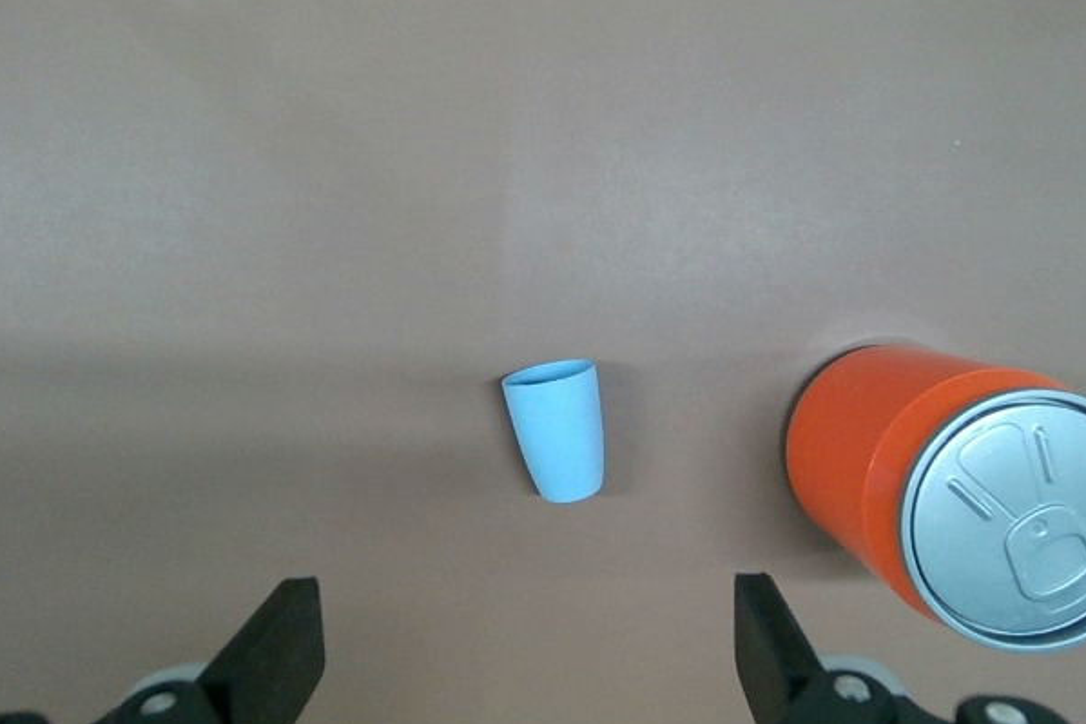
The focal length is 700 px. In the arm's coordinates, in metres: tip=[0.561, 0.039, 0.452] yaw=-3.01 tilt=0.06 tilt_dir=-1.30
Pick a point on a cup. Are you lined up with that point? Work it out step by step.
Cup: pixel (553, 396)
Spot straight below the gripper: (561, 377)
Offset right in the image ≈ -0.007 m
Offset up in the image ≈ -0.014 m
Image right, in the arm's axes = (cos(yaw), sin(yaw)) = (cos(-3.01), sin(-3.01)) = (-0.991, -0.131)
Image up, in the arm's axes = (-sin(yaw), cos(yaw)) = (0.131, -0.991)
Move = offset right * image right + offset up * image up = -0.007 * (-0.991, -0.131) + (-0.014) * (0.131, -0.991) = (0.005, 0.015) m
Goal = tip + move = (0.561, 0.039) + (0.005, 0.015) = (0.566, 0.054) m
Distance to move = sqrt(0.005^2 + 0.015^2) = 0.016 m
Lined up (within 0.02 m)? 0.016 < 0.02, so yes
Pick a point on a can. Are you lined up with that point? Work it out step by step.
Can: pixel (983, 487)
Spot straight below the gripper: (561, 377)
Offset right in the image ≈ 0.257 m
Offset up in the image ≈ -0.053 m
Image right, in the arm's axes = (cos(yaw), sin(yaw)) = (cos(-3.01), sin(-3.01)) = (-0.991, -0.131)
Image up, in the arm's axes = (-sin(yaw), cos(yaw)) = (0.131, -0.991)
Move = offset right * image right + offset up * image up = 0.257 * (-0.991, -0.131) + (-0.053) * (0.131, -0.991) = (-0.262, 0.019) m
Goal = tip + move = (0.561, 0.039) + (-0.262, 0.019) = (0.299, 0.058) m
Distance to move = sqrt((-0.262)^2 + 0.019^2) = 0.263 m
Lined up (within 0.02 m)? 0.263 >= 0.02, so no
